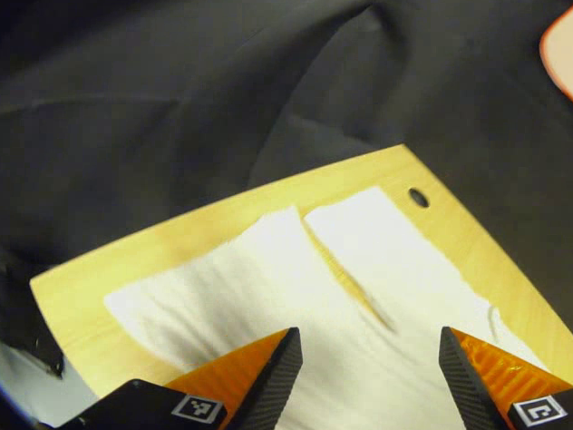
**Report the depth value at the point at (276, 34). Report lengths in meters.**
0.483 meters

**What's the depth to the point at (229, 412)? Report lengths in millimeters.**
72 millimeters

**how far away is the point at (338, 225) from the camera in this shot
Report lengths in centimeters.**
42.3 centimeters

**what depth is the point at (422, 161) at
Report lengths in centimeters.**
62.7 centimeters

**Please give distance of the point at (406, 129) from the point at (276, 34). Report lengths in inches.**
15.5 inches

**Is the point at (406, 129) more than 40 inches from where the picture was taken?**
No

